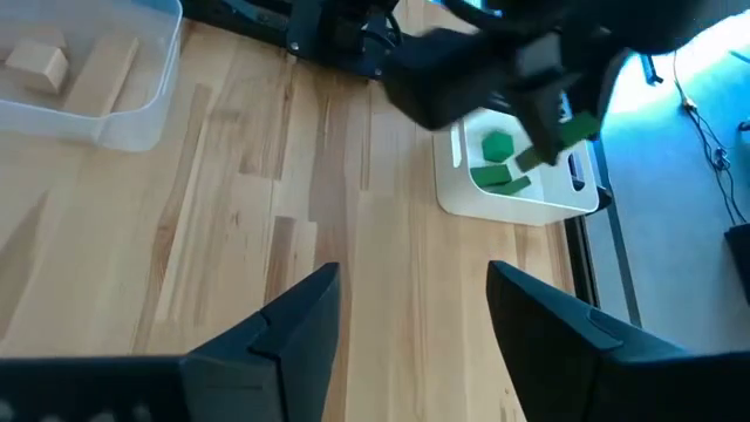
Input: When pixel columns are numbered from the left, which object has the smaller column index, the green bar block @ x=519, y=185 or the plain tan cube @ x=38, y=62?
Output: the plain tan cube
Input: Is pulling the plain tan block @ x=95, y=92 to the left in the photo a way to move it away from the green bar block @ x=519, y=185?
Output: yes
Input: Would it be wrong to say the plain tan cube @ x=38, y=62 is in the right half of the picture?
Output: yes
